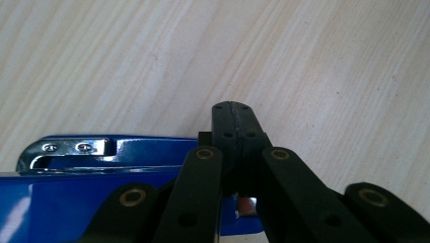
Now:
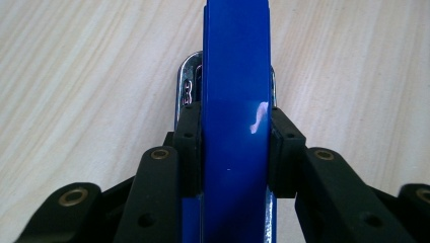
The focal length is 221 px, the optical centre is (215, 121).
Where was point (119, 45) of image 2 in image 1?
[138, 117]
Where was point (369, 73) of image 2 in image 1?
[413, 179]
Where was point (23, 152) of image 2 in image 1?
hidden
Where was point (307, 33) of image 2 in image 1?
[349, 123]
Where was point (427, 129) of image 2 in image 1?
out of view
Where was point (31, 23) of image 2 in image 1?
[48, 83]
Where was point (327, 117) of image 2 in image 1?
hidden
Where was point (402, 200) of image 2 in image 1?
on the gripper
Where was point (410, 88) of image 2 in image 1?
out of view
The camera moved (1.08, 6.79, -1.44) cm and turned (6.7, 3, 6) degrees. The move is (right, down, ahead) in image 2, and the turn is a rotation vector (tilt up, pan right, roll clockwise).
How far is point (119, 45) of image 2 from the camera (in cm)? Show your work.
In image 1: (138, 117)
Lens distortion: small
Without the rotation = (138, 117) rotated by (-6.7, -3, -6) degrees = (126, 152)
Disparity in y = 152 - 45 = 107 px
Pixels from centre = 152 - 121 = 31 px
Depth = (focal length * move down - pixels from centre * move ahead) / disparity = (221 * 6.79 - 31 * (-1.44)) / 107 = (1500.59 - (-44.64)) / 107 = 1545.23 / 107 = 14.4 cm
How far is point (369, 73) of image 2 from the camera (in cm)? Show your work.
In image 1: (413, 179)
Lens distortion: small
Without the rotation = (413, 179) rotated by (-6.7, -3, -6) degrees = (405, 184)
Disparity in y = 184 - 73 = 111 px
Pixels from centre = 184 - 121 = 63 px
Depth = (focal length * move down - pixels from centre * move ahead) / disparity = (221 * 6.79 - 63 * (-1.44)) / 111 = (1500.59 - (-90.72)) / 111 = 1591.31 / 111 = 14.3 cm
